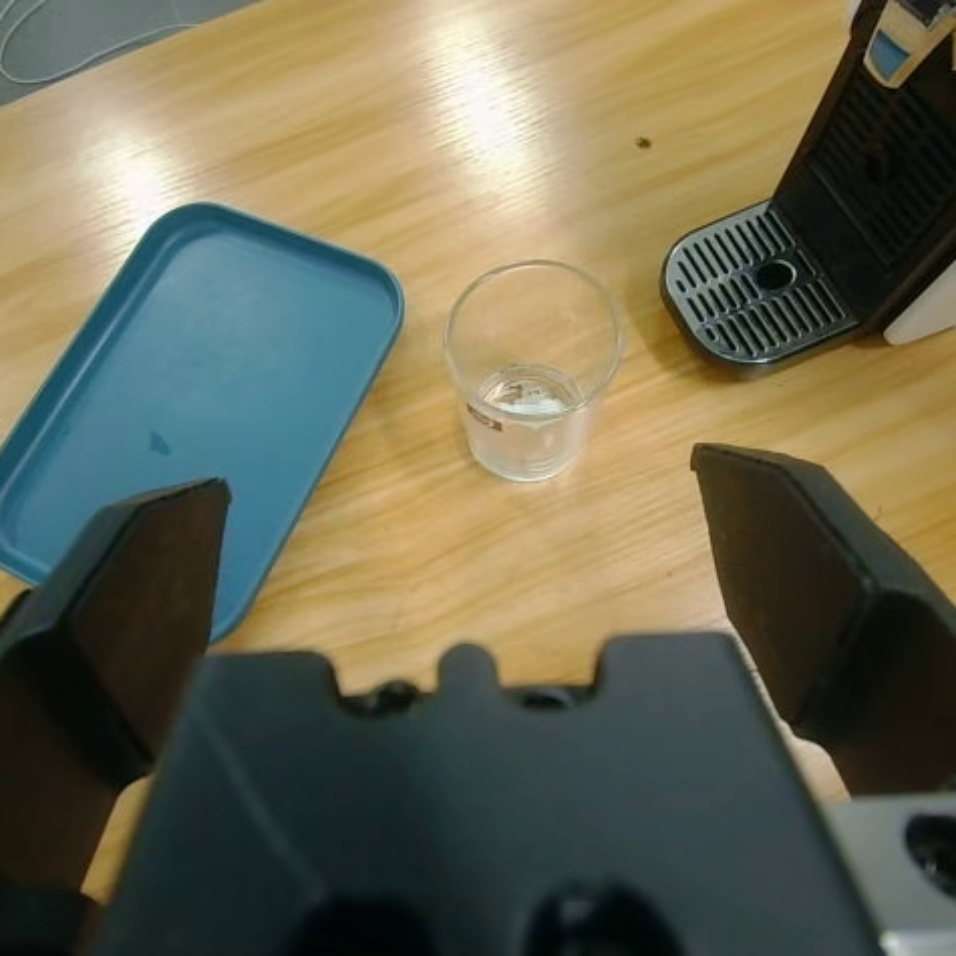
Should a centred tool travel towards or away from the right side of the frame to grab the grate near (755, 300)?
towards

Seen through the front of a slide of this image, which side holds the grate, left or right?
right

